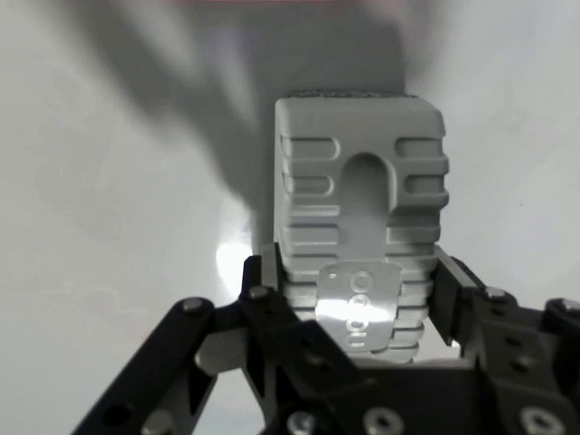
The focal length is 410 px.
### What's the distance to point (535,226) from the camera position? In metres, please. Roughly is fine.
0.22 meters

### distance from camera to point (343,46)? In metres, please. Roughly is fine.
0.16 meters

### Say the depth of point (463,320). In metres, please. Roughly is fine.
0.13 meters

### What's the distance to point (428,75) from the camera position? In metres, please. Roughly is fine.
0.17 meters

### From this vantage point, how far off is point (178,198)? In metres, please. Roughly is fine.
0.18 meters

### how far apart point (463,320) and point (178,198)
In metres, please. Roughly is fine.
0.12 meters

### what is distance of point (475,75) to the camera
In metres, please. Roughly is fine.
0.18 meters

### Could you estimate how far point (350,330) is from the camera? In metres, please. Roughly is fine.
0.15 meters

